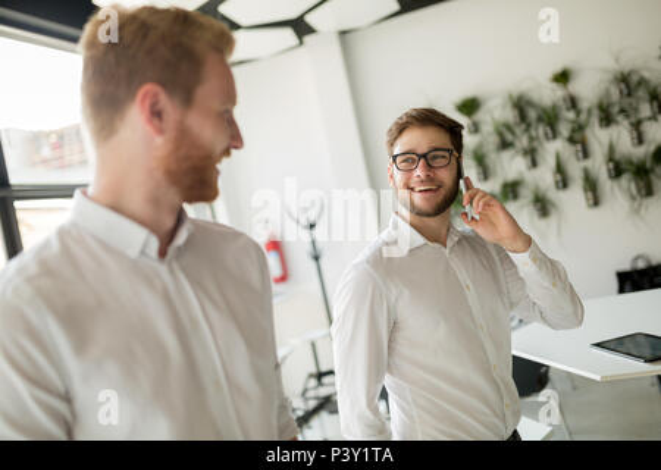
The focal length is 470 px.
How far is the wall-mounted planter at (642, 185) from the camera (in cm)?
417.2
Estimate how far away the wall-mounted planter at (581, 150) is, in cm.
430.5
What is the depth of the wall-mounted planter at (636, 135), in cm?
415.6
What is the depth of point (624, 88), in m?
4.12
